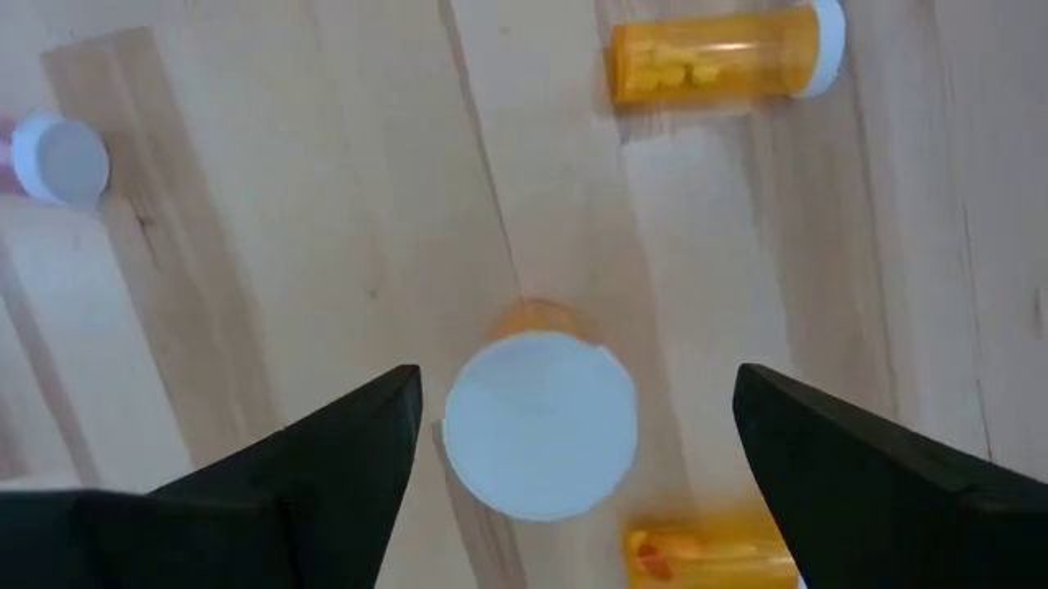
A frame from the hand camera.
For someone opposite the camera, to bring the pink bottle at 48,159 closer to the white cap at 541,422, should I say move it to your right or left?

left

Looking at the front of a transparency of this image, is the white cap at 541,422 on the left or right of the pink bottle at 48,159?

right

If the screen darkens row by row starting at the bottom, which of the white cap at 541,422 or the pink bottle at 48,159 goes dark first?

the white cap

